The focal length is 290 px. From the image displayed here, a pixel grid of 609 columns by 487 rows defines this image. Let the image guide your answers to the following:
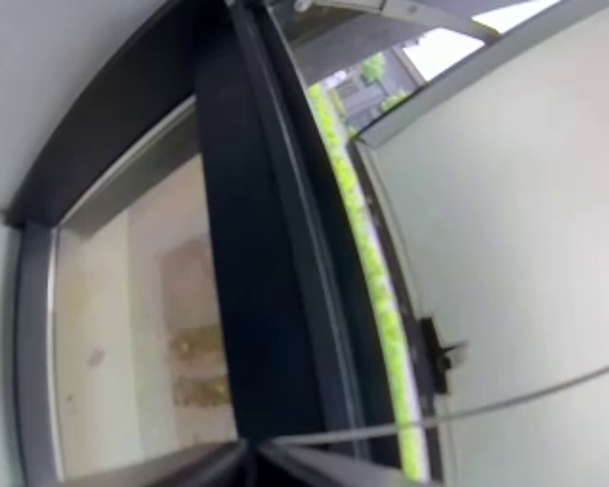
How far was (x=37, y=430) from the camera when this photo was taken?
34.1 cm

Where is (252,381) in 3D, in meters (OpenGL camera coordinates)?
(-0.031, -0.086, -0.163)

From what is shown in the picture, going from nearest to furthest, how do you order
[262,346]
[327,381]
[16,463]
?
1. [327,381]
2. [262,346]
3. [16,463]

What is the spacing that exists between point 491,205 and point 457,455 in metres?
0.36

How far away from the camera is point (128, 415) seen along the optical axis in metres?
0.48

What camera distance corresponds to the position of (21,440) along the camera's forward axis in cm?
30.8

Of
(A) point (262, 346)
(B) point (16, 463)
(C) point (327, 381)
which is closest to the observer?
(C) point (327, 381)

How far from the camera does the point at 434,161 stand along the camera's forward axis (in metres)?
0.48

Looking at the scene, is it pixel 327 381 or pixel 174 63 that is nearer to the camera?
pixel 327 381

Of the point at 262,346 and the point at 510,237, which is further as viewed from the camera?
the point at 510,237

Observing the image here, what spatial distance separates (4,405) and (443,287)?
85.9 cm

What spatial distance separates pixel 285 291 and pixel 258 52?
0.694 feet

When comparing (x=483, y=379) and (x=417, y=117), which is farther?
(x=417, y=117)

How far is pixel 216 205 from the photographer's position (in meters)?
0.22

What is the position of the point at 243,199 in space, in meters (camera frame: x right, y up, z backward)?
(-0.043, 0.032, -0.205)

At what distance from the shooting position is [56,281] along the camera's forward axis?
516 millimetres

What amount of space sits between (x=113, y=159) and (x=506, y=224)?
0.65 meters

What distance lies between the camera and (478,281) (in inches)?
15.56

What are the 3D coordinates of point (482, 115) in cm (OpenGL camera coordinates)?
(28.3, 20.9, -43.3)

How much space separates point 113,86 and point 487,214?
0.57 m

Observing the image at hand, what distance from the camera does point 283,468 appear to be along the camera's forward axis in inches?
2.90

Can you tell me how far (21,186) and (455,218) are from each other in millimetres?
829

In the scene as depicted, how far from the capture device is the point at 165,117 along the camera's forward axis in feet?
1.41
